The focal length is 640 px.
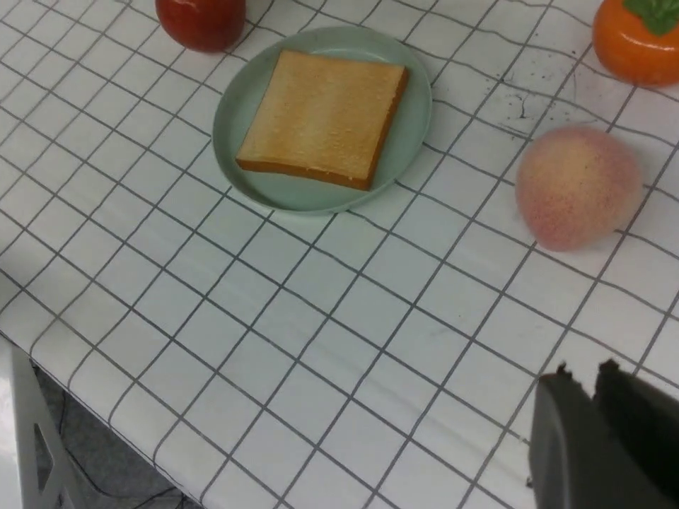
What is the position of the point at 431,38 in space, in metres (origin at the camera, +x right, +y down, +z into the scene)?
(0.080, -0.188, 0.564)

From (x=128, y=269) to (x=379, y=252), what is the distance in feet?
0.690

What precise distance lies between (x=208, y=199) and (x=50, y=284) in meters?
0.151

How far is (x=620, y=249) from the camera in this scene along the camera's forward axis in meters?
0.441

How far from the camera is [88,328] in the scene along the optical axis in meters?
0.513

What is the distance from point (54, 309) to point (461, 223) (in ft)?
1.105

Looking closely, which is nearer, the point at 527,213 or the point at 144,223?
the point at 527,213

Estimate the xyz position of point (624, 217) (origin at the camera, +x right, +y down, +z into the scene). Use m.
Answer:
(0.181, -0.024, 0.412)

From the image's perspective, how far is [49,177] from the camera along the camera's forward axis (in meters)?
0.598

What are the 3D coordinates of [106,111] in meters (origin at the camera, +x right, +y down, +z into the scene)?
(-0.224, -0.138, 0.620)

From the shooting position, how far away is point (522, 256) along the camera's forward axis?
1.496 feet

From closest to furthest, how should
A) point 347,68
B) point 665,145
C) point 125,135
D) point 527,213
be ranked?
point 527,213, point 665,145, point 347,68, point 125,135

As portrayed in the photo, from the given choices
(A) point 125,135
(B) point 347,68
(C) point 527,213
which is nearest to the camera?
(C) point 527,213

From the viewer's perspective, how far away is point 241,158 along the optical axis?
53.2 centimetres

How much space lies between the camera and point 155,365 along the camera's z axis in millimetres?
485

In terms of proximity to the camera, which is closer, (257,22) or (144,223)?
(144,223)

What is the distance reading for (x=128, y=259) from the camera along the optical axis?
534mm

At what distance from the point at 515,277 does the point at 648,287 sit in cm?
8.4

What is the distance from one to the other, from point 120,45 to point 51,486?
429 millimetres

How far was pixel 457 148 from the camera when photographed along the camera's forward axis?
1.670ft

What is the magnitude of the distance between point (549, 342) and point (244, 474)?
0.222 m

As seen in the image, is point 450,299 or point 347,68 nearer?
point 450,299

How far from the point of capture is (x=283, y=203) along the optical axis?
1.705ft
